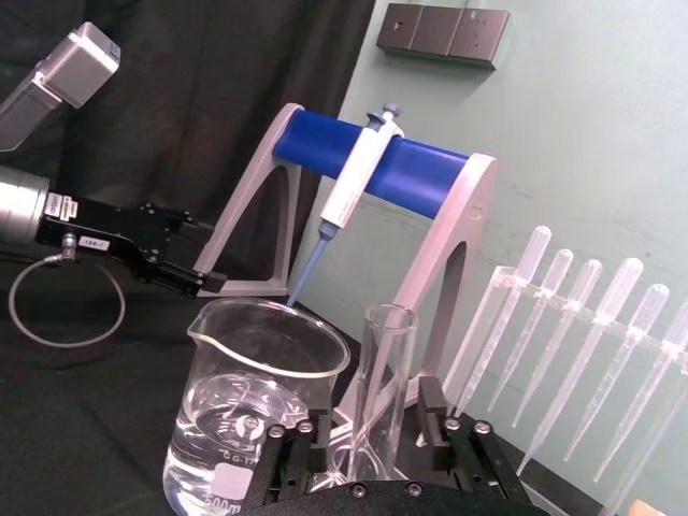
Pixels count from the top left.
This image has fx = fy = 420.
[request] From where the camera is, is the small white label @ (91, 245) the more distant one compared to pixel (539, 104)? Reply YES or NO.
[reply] NO
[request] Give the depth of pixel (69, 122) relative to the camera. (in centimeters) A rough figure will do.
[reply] I'd say 68 centimeters.
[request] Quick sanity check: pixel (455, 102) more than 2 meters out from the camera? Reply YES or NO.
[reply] NO
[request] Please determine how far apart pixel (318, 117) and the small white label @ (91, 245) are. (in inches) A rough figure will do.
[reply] Looks like 12 inches.
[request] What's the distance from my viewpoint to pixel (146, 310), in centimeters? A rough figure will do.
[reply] Roughly 47 centimeters from the viewpoint.
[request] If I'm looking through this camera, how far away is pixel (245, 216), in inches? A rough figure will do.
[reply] Roughly 38 inches.
